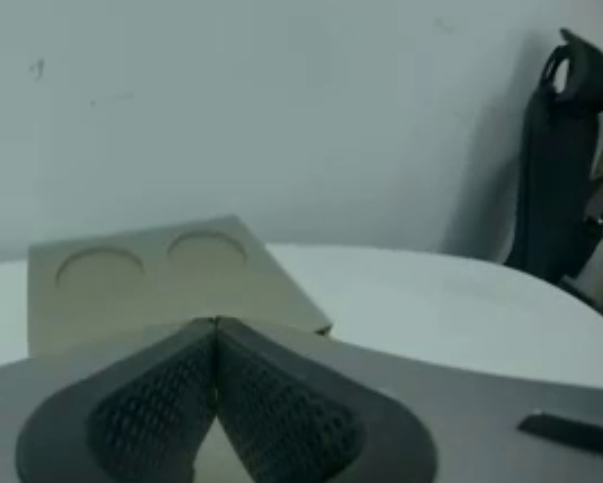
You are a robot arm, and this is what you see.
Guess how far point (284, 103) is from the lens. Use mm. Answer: I'd estimate 403 mm.
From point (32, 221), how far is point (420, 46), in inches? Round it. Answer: I'd say 23 in.
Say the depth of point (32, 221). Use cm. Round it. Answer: The camera is 31 cm from point (32, 221).
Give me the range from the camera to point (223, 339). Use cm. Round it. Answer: Point (223, 339) sits about 11 cm away.
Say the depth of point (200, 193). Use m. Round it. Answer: I'd estimate 0.41 m.
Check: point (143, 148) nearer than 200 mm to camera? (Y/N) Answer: N
